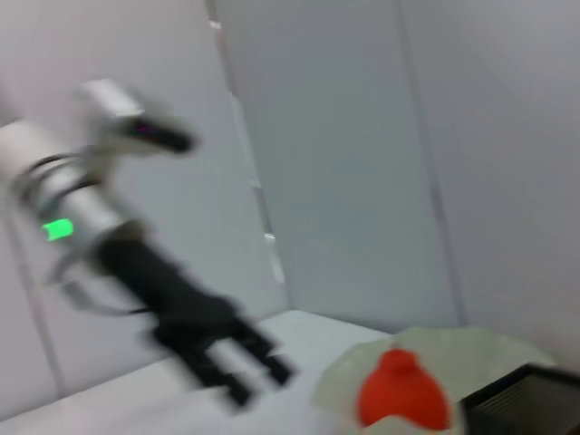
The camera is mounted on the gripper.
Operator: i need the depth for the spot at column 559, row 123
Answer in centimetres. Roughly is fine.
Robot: ~52 centimetres
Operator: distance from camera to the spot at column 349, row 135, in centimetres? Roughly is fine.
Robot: ~76 centimetres
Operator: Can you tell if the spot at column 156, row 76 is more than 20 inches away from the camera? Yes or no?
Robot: Yes
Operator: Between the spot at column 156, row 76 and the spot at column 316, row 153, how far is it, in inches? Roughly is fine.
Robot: ~12 inches
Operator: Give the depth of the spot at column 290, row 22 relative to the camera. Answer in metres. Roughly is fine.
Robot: ~0.79 metres
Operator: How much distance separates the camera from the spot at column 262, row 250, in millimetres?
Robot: ~1014 millimetres
